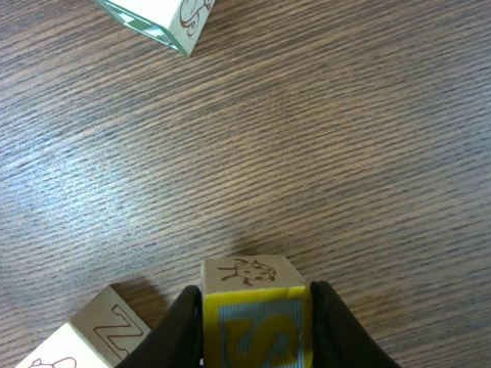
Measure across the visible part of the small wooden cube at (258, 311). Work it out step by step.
True size ≈ 2.6 cm
Opposite edges: (203, 311), (310, 311)
Size in the image = 310 - 203 = 107 px
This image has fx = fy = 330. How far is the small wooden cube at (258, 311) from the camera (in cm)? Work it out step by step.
Depth = focal length × true size / size in the image = 330 × 2.6 / 107 = 8.0 cm
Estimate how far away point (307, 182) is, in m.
0.13
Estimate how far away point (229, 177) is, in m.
0.13
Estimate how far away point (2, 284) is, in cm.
13.7
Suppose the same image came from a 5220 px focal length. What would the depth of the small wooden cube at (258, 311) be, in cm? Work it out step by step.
Depth = focal length × true size / size in the image = 5220 × 2.6 / 107 = 126.8 cm
